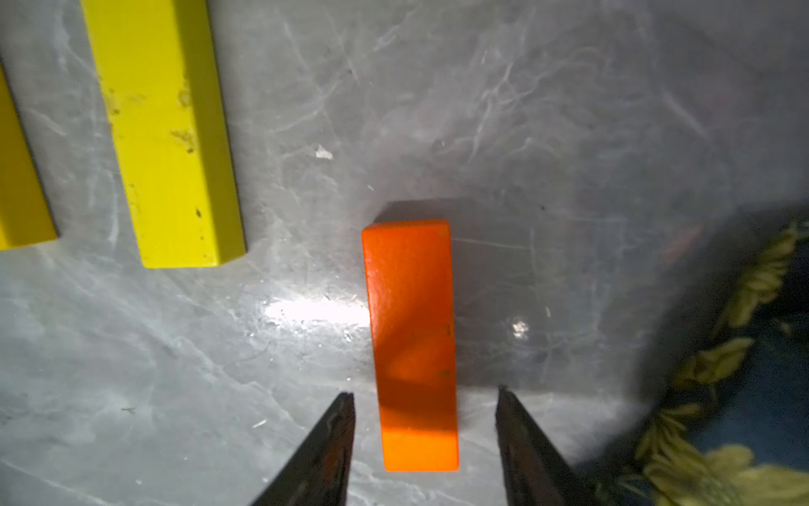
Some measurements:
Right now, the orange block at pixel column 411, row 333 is 1.0 in from the gripper tips.
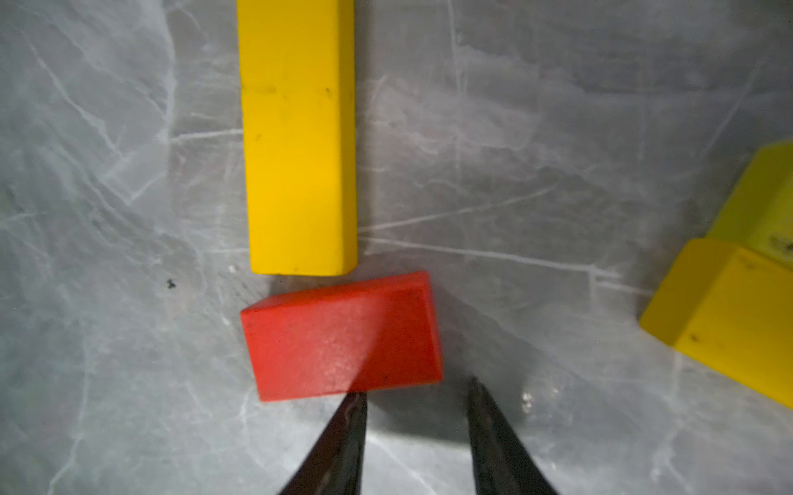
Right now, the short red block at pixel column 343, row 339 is 1.3 in from the gripper tips.
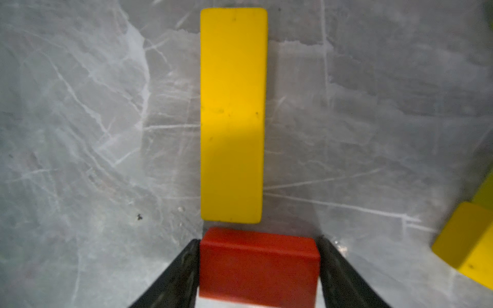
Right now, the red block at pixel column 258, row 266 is 0.5 in from the gripper tips.
